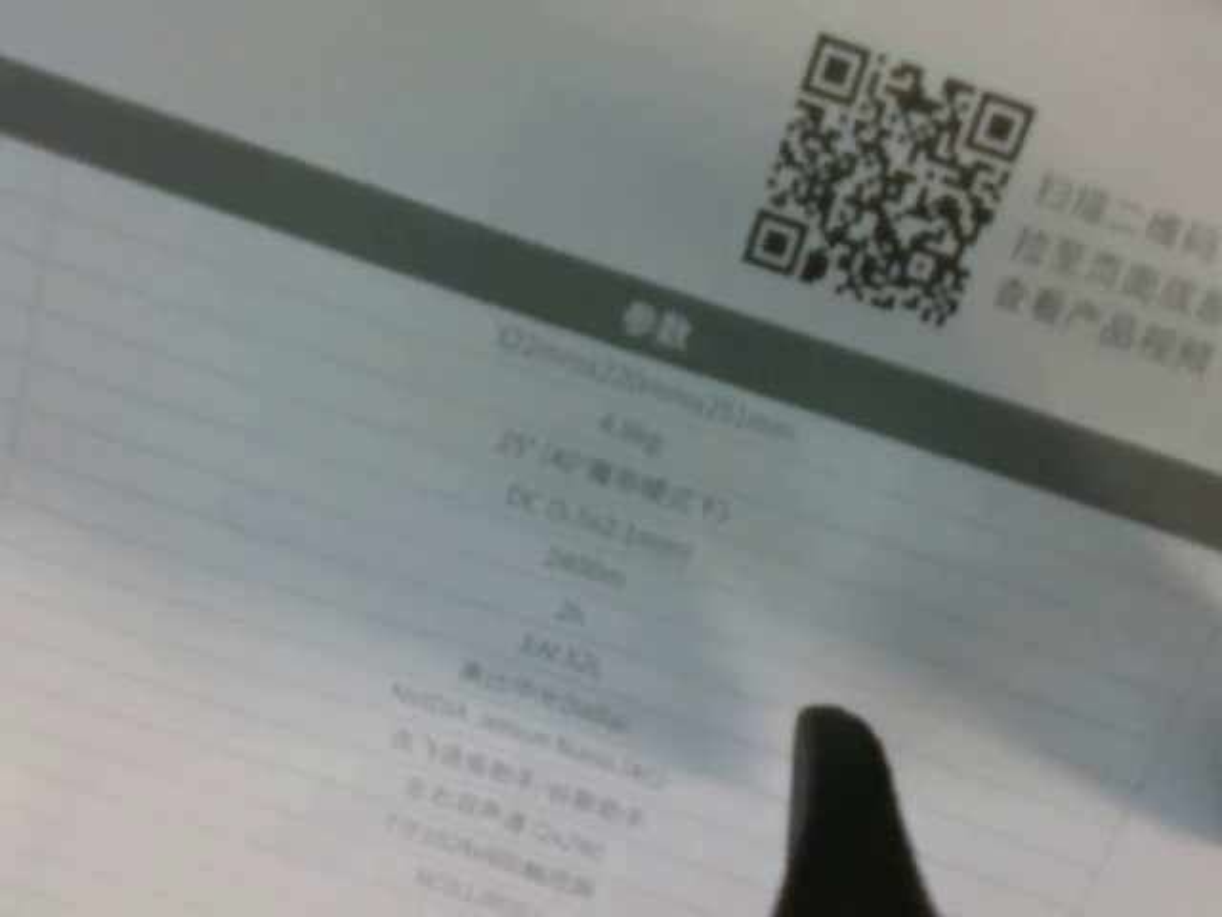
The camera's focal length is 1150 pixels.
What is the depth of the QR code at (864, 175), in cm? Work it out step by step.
Physical size ≈ 2.3 cm
Opposite edges: (781, 146), (991, 219)
Apparent size = √((991 - 781)² + (219 - 146)²) = 222 px
Distance from the camera = focal length × physical size / apparent size = 1150 × 2.3 / 222 = 11.9 cm
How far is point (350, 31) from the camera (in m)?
0.12
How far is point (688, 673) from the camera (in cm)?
13.3
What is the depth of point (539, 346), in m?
0.13
